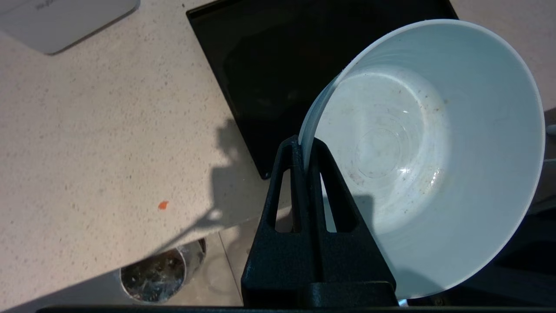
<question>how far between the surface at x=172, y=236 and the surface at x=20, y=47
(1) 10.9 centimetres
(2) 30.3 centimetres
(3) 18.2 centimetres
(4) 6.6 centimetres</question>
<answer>2</answer>
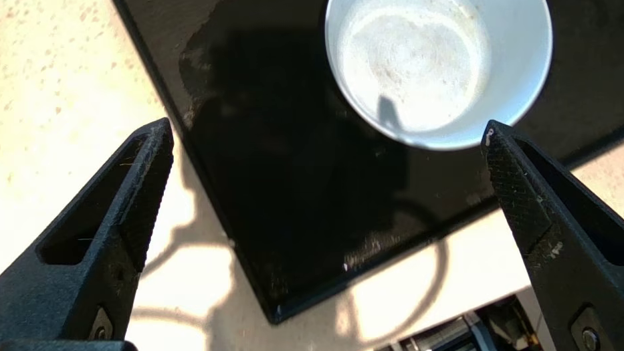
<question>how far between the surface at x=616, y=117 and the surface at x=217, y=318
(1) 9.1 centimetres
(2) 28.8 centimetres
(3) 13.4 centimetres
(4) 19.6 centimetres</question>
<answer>2</answer>
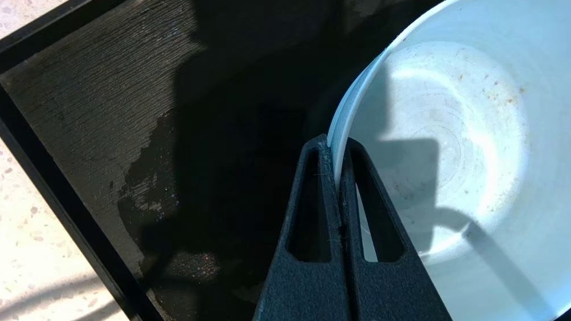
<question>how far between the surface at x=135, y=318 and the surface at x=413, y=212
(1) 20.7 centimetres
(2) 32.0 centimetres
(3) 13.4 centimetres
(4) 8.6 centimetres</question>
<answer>3</answer>
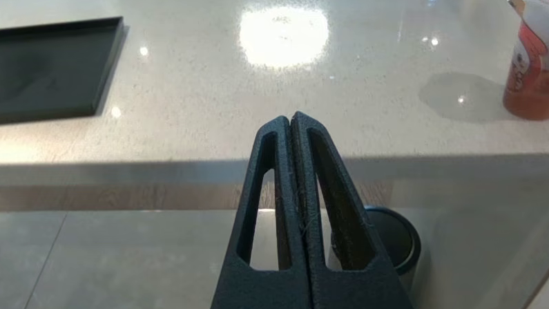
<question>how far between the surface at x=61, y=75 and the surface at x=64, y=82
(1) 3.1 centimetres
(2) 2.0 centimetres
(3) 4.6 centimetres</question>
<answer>2</answer>
